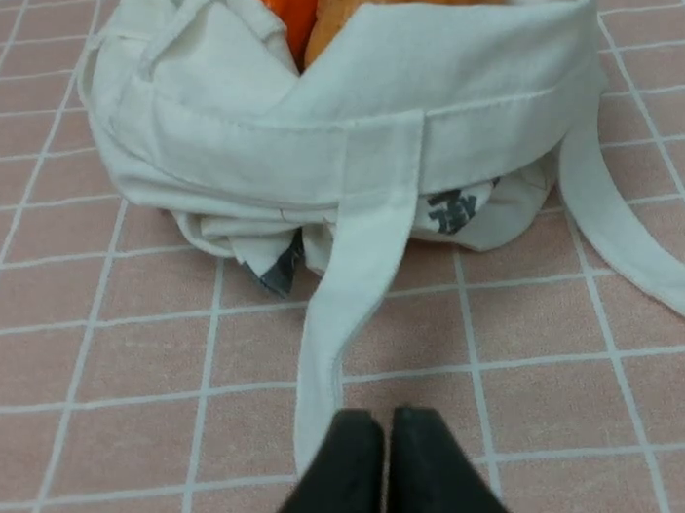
Input: For this image, determine the depth of the bag strap at (354, 283). Measure in centimeters.
Output: The depth is 26.9cm.
Input: farther from camera: the white cloth bag at (363, 109) or the spot at (403, 309)?
Output: That would be the spot at (403, 309).
Input: Need to know the nearer one: the spot at (572, 136) or the spot at (469, 182).
Output: The spot at (469, 182) is in front.
Input: Camera-to-spot at (239, 116) range in centimeters?
Output: Around 27.4cm.
Input: Now determine: the spot at (477, 283) or the spot at (549, 415), which is farther from the camera?
Output: The spot at (477, 283), by depth.
Input: What is the direct line distance between the bag strap at (354, 283) and the white cloth bag at (363, 109) in centimeters?
Output: Roughly 5.3cm.
